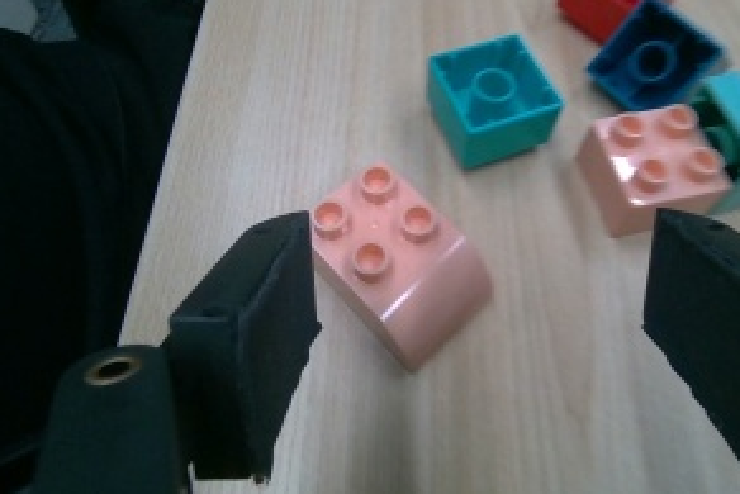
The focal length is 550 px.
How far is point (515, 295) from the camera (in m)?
0.158
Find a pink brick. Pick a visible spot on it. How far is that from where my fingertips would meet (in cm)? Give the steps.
Where the fingertips would meet: pixel (478, 240), depth ≈ 11.2 cm
Pink brick: pixel (399, 267), depth ≈ 14.0 cm
Ahead = object depth − fingertip depth = 14.0 − 11.2 = 2.8 cm
Right of the fingertips ≈ -1.8 cm
Down from the fingertips ≈ 0.8 cm
Straight-line distance = √(ahead² + right² + down²) = √(2.8² + (-1.8)² + 0.8²) = 3.4 cm
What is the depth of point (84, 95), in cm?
23.7
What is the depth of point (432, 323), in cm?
14.1
